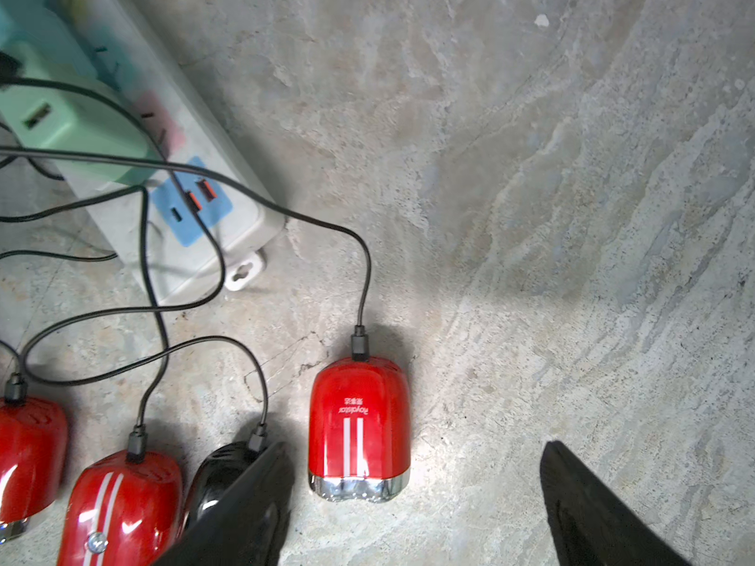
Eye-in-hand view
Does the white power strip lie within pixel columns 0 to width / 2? Yes
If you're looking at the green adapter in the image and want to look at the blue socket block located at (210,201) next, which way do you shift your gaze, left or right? Right
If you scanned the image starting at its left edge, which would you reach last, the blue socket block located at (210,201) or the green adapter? The blue socket block
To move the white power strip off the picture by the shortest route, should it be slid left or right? Left
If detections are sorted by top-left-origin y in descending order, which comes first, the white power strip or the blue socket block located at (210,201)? The blue socket block
